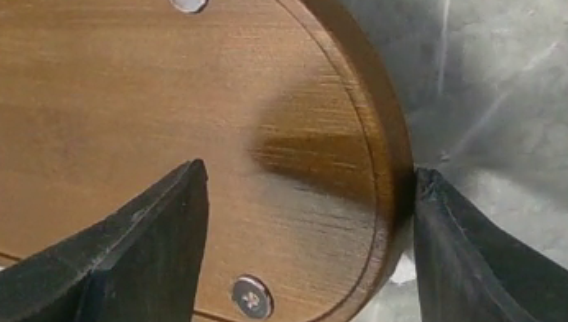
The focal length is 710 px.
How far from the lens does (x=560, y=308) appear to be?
0.075 metres

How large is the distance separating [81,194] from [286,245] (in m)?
0.071

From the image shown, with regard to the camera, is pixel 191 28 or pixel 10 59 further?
pixel 10 59

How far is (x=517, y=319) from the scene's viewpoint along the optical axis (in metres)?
0.071

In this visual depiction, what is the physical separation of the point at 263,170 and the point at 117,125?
46mm

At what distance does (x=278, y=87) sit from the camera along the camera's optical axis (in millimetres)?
148

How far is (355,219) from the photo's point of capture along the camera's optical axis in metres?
0.149

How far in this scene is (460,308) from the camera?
0.087 m

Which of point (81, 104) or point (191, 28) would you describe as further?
point (81, 104)

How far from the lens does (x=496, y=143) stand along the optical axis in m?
0.153

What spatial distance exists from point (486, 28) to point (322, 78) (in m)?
0.036

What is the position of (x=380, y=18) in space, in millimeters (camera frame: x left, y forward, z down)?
(-22, 158, -32)

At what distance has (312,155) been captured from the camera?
0.149 m

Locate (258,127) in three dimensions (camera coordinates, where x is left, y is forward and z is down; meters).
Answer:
(0.005, 0.155, -0.008)

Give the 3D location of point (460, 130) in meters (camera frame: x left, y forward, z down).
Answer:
(-0.040, 0.157, -0.007)

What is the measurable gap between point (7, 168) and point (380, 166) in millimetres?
132

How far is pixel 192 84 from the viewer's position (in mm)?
162

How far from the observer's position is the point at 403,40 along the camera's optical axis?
0.514 ft

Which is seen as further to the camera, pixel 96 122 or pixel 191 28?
pixel 96 122

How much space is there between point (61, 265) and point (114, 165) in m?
0.099

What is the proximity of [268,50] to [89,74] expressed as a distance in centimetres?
6.0
